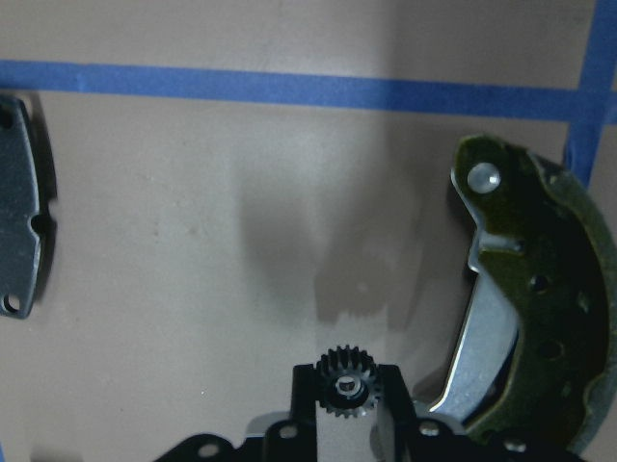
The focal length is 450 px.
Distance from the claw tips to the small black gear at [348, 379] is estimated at 19 millimetres.
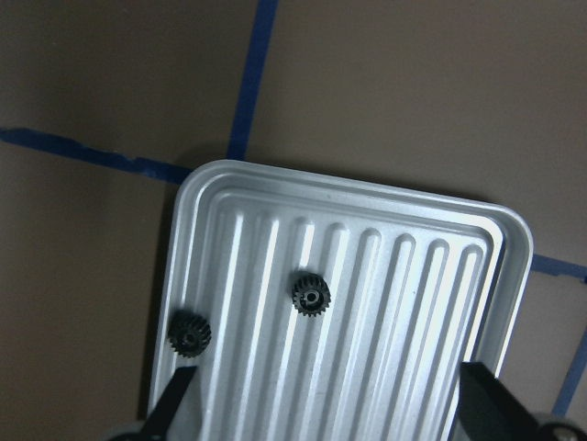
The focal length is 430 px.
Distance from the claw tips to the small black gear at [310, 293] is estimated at 79 millimetres.
